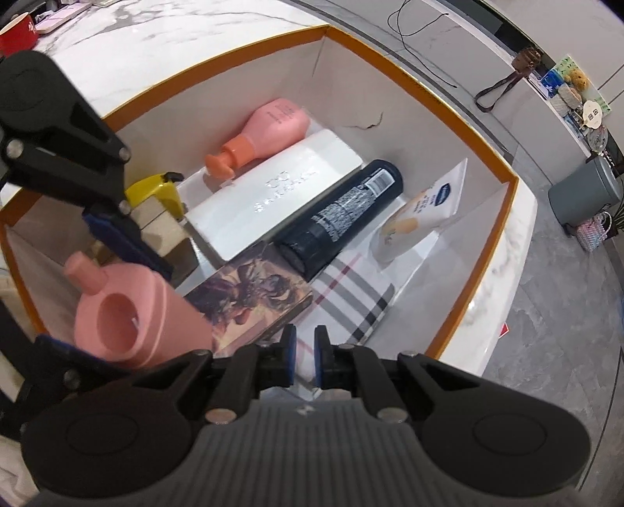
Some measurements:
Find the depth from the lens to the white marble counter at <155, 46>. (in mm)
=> Approximately 294 millimeters.
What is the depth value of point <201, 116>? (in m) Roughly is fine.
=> Approximately 0.19 meters.
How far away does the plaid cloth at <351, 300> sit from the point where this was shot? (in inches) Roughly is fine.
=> Approximately 9 inches.
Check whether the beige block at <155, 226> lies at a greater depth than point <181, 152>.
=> No.
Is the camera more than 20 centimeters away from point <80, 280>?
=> No.
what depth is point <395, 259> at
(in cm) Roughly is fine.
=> Approximately 26 centimeters.
